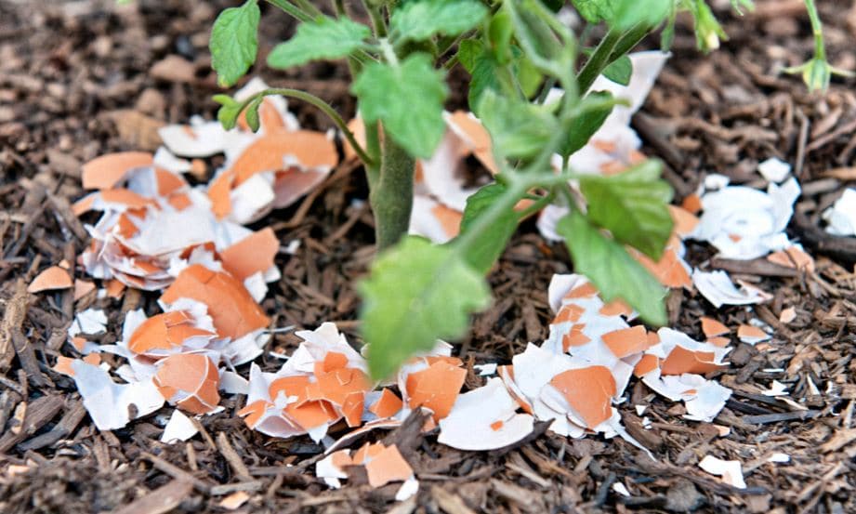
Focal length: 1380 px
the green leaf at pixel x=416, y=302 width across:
32 millimetres
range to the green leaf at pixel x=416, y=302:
393 millimetres
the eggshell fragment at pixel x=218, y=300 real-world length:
40 millimetres
